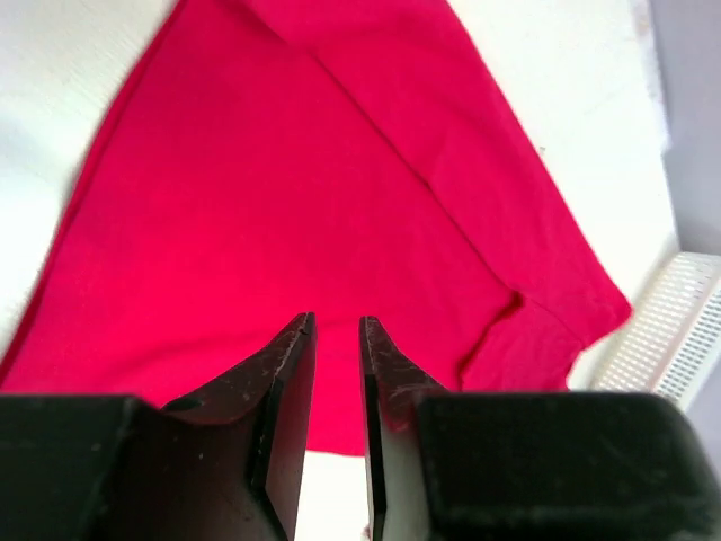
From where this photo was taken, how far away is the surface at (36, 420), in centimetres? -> 3.3 cm, roughly.
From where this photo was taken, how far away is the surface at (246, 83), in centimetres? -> 25.6 cm, roughly.
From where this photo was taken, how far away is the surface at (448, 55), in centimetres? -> 31.9 cm, roughly.
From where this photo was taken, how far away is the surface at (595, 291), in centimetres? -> 58.5 cm, roughly.
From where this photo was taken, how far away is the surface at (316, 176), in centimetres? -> 30.2 cm, roughly.
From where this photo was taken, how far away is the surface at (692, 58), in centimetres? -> 49.1 cm, roughly.
